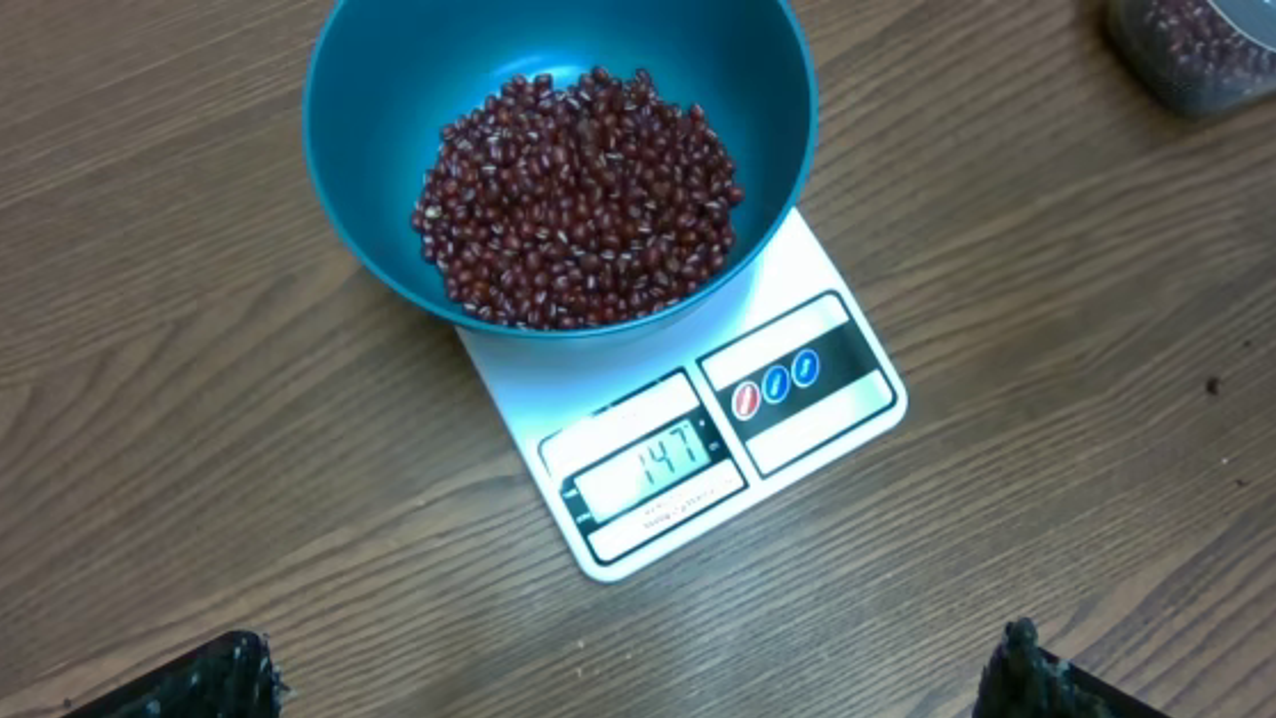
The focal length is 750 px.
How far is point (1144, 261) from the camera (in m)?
0.341
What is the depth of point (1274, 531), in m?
0.311
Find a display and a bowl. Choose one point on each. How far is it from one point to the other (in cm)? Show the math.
Display: pixel (664, 458), depth ≈ 29.9 cm
Bowl: pixel (415, 58), depth ≈ 28.1 cm
Difference across the image ≈ 18.1 cm
Depth difference = 29.9 − 28.1 = 1.8 cm
Total distance = √(difference across the image² + depth difference²) = √(18.1² + 1.8²) = 18.2 cm
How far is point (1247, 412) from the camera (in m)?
0.324
